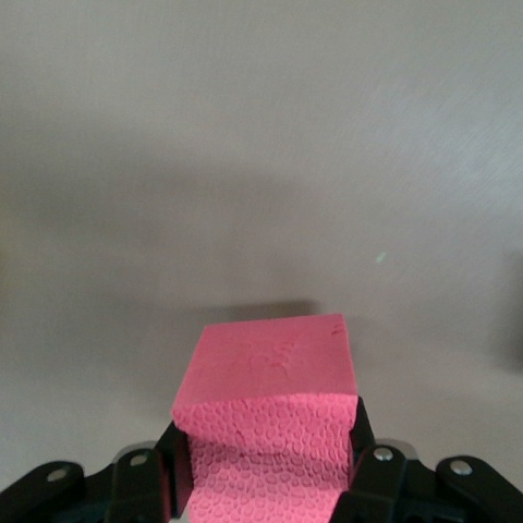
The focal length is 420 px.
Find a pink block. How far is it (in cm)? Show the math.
Position in the image: (266, 405)
Opposite edges: (178, 427), (355, 416)
Apparent size = sqrt((355 - 178)**2 + (427 - 416)**2) = 177 px
Actual size ~ 5.4 cm
Distance from the camera = focal length * actual size / apparent size = 420 * 5.4 / 177 = 12.8 cm
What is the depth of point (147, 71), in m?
0.183
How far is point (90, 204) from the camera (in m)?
0.197
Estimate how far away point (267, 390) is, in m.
0.129
